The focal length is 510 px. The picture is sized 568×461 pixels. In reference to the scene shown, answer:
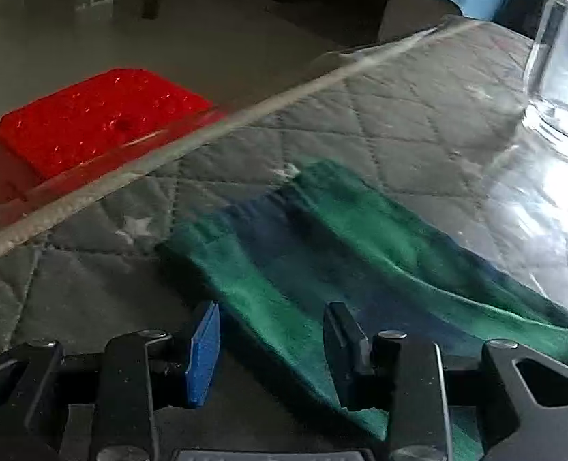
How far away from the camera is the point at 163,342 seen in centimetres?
10.7

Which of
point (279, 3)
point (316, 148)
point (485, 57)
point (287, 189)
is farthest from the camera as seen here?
point (279, 3)

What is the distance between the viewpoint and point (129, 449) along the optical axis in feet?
0.217

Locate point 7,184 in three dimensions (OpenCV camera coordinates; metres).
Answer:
(-0.357, -0.054, 0.587)

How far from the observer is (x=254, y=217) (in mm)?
233

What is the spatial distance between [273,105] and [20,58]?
1.789 metres

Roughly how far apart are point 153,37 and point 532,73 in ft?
6.250

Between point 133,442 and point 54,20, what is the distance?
2.360 metres

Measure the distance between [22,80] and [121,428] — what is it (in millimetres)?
1845

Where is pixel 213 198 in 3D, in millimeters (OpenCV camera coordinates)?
(-34, -16, 248)

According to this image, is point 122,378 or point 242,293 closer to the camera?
point 122,378

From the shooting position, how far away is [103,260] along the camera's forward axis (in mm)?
207

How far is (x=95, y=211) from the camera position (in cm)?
22.7

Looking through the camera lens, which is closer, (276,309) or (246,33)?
(276,309)

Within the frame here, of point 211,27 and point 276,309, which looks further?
point 211,27

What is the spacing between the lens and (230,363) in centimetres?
18.4

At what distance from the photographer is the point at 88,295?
7.60 inches

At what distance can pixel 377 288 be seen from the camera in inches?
8.54

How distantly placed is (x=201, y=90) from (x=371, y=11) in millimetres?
1187

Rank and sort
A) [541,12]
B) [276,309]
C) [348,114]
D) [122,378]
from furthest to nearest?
[541,12], [348,114], [276,309], [122,378]

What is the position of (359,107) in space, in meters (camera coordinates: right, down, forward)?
(0.053, -0.085, 0.344)

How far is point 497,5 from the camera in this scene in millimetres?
1462

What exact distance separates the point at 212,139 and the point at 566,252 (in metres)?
0.219
